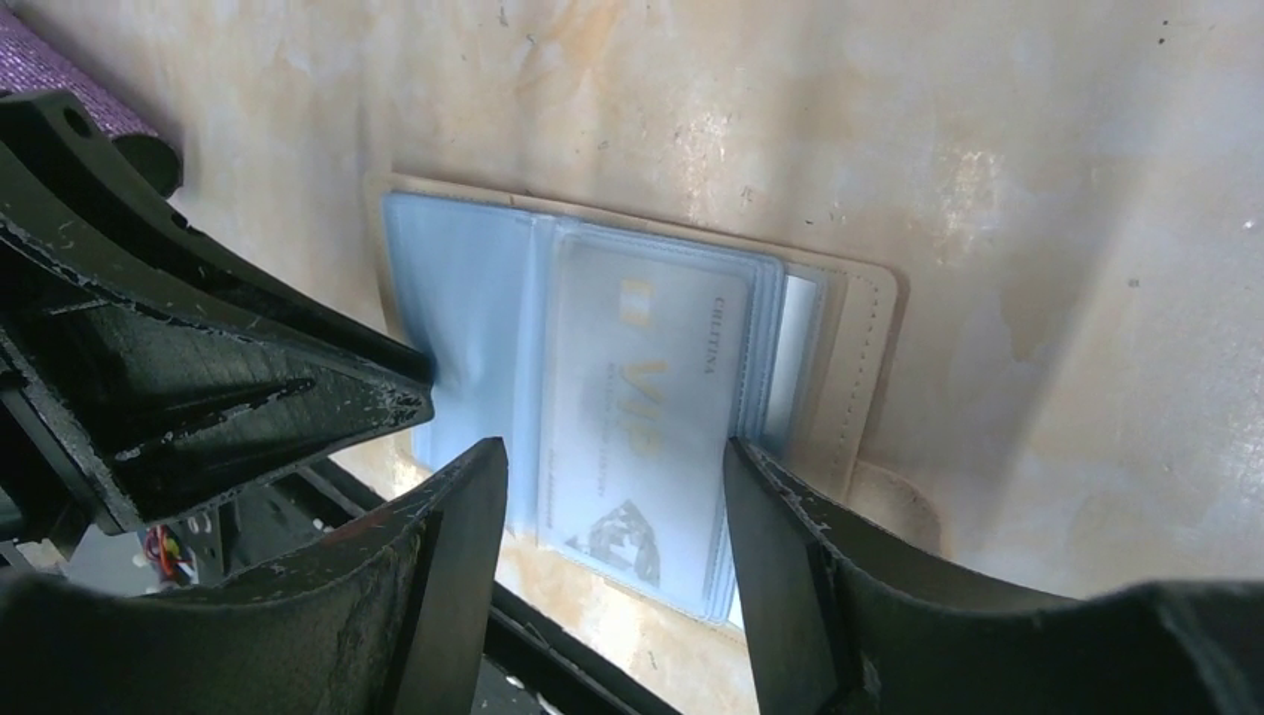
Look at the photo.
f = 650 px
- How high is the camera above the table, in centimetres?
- about 13.4 cm
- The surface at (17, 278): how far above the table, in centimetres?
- about 9.8 cm
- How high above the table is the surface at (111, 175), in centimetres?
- about 7.1 cm
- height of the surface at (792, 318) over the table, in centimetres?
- about 0.0 cm
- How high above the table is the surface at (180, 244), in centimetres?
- about 6.1 cm
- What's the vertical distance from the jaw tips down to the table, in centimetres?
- about 2.3 cm
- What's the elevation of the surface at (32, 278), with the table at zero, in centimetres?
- about 9.5 cm
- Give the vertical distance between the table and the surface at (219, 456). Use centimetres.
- about 6.5 cm
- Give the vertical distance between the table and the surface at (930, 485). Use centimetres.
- about 0.0 cm
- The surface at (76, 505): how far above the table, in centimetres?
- about 9.6 cm
